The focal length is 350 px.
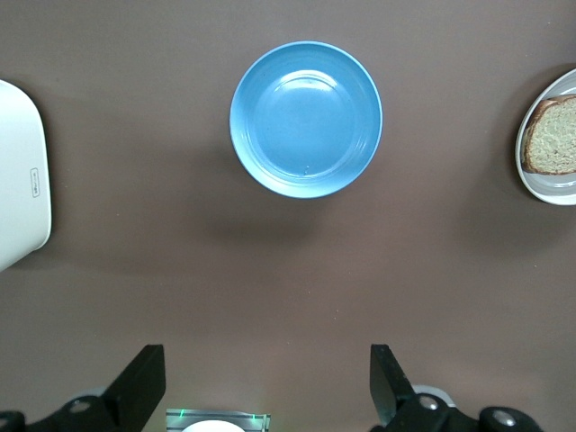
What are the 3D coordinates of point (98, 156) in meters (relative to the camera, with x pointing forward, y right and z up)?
(0.477, -0.265, 0.088)

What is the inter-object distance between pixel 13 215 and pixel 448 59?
22.82 inches

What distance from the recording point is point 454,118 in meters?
0.49

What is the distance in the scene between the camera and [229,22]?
1.409 feet

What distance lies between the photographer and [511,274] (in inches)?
23.13

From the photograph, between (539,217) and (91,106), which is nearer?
(91,106)

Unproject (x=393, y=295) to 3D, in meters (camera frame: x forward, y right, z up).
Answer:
(0.588, 0.173, -0.128)

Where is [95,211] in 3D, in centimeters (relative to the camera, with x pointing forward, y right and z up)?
(50.5, -28.5, 1.2)

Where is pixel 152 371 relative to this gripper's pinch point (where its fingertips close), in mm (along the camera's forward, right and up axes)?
(-27, -45, 2)

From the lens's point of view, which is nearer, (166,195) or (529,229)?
(166,195)

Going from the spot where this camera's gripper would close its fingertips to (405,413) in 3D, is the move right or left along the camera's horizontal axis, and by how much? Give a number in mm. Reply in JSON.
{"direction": "right", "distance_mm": 43}

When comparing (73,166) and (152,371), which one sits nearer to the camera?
(152,371)

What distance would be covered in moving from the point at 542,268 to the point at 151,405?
66.0cm

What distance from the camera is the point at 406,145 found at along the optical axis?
1.633 feet

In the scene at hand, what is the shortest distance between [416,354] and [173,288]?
0.45 metres

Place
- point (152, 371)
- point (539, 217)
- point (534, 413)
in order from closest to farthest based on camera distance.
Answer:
point (152, 371), point (539, 217), point (534, 413)

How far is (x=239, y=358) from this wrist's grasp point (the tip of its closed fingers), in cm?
49.5

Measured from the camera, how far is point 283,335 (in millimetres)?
604

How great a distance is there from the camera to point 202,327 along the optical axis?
0.59 meters

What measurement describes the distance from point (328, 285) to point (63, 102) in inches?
18.09

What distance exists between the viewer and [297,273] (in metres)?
0.56

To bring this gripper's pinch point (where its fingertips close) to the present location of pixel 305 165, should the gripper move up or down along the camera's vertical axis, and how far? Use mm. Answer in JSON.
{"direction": "up", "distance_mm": 139}

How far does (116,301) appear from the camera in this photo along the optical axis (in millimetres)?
560

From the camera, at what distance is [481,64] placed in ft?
1.52

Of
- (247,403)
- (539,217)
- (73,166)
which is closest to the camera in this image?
(73,166)

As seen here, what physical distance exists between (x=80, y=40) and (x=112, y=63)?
0.04m

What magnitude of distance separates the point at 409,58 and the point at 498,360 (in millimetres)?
570
